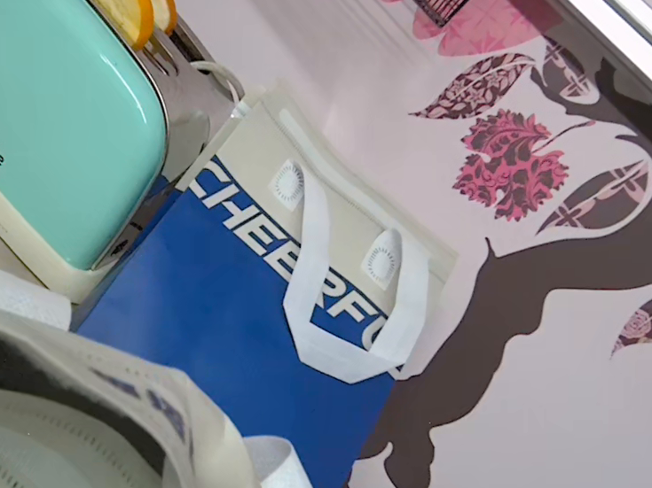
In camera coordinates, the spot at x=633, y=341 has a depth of 0.54 m.
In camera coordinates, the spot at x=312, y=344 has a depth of 0.39 m.
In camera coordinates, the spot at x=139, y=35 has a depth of 0.43 m.
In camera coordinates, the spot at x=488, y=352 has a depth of 0.58 m.
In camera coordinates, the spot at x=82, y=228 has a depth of 0.45 m.
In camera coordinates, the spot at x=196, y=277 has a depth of 0.37 m.
